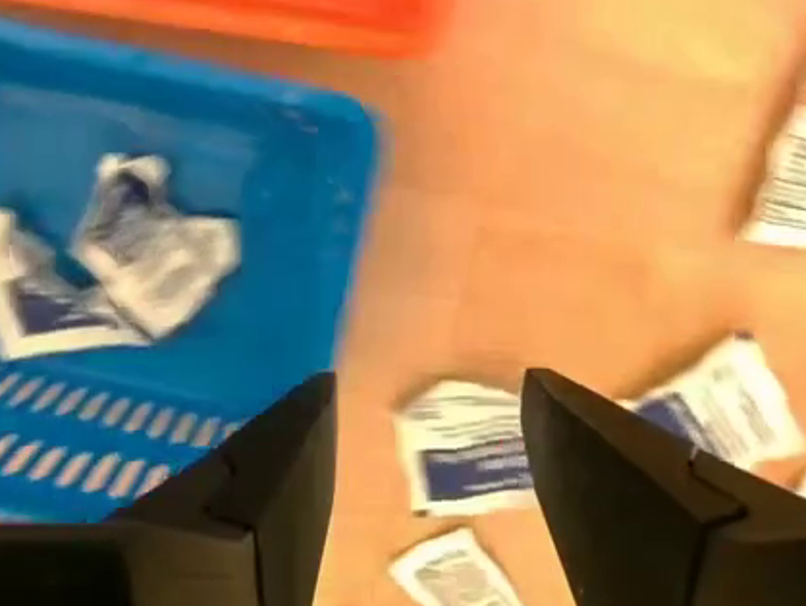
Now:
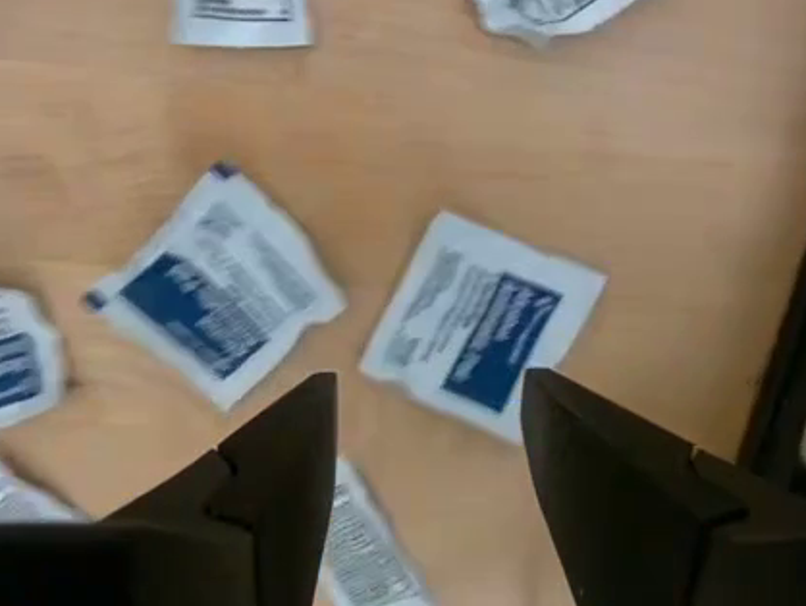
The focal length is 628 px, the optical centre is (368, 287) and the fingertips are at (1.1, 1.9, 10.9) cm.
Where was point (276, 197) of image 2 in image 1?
[771, 361]
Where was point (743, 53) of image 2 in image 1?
out of view
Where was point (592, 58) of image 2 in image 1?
out of view
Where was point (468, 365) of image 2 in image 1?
out of view
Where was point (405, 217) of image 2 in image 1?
out of view
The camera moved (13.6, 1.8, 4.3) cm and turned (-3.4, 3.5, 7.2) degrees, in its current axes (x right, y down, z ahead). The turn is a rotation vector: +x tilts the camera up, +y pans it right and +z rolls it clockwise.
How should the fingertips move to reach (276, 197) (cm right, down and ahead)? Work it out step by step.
Same point in image 1: (771, 361)
Lens distortion: small
Corrected for the turn = (771, 361) rotated by (3.4, -3.5, -7.2) degrees = (721, 275)
Parallax in x = 721 - 276 = 445 px
Pixels from centre = 721 - 368 = 353 px
Depth = (focal length * move right - pixels from centre * move ahead) / parallax = (628 * 13.6 - 353 * 4.3) / 445 = (8540.8 - 1517.9) / 445 = 7022.9 / 445 = 15.8 cm
Right of the camera = (x - centre x) * depth / focal length = (276 - 368) * 15.8 / 628 = -2.3 cm
Down from the camera = (y - centre y) * depth / focal length = (197 - 287) * 15.8 / 628 = -2.3 cm
From the fingertips = (right, down, depth) - fingertips = (-2.3, -2.3, 15.8) - (1.1, 1.9, 10.9) = (-3.4, -4.2, 4.9) cm
Between the fingers? no
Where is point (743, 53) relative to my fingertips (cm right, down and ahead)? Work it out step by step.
Same point in image 1: out of view, so can't triangulate
Depth by eye ≈ 14.9 cm
Right of the camera = (x - centre x) * depth / focal length = (743 - 368) * 14.9 / 628 = 8.9 cm
Down from the camera = (y - centre y) * depth / focal length = (53 - 287) * 14.9 / 628 = -5.6 cm
From the fingertips = (right, down, depth) - fingertips = (8.9, -5.6, 14.9) - (1.1, 1.9, 10.9) = (7.8, -7.5, 4.0) cm
Between the fingers? no
